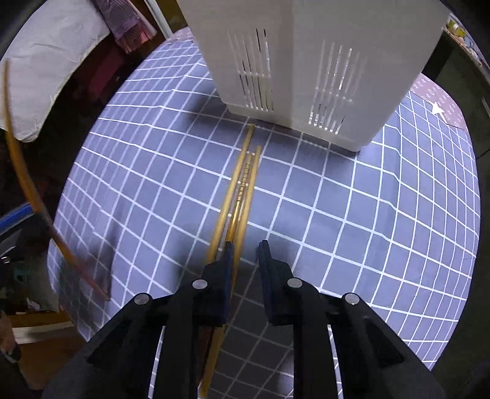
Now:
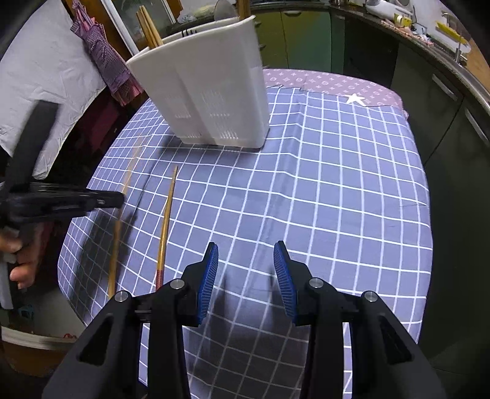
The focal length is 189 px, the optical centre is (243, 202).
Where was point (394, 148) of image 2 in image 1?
[467, 187]
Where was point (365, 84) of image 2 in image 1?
[441, 93]
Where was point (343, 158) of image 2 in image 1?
[435, 192]
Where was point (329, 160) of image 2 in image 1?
[425, 191]
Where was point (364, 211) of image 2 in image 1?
[441, 262]
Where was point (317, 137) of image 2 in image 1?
[414, 154]
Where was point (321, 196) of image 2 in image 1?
[415, 241]
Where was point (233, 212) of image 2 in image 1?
[322, 253]
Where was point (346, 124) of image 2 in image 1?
[436, 144]
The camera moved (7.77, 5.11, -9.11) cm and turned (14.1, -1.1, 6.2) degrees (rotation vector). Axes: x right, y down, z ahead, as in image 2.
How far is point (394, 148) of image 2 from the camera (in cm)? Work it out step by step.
Same point in image 1: (467, 187)
Lens distortion: too large to triangulate
Estimated depth ≈ 19.4 cm
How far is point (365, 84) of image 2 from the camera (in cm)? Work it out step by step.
Same point in image 1: (441, 93)
Lens distortion: too large to triangulate
Estimated depth ≈ 26.6 cm
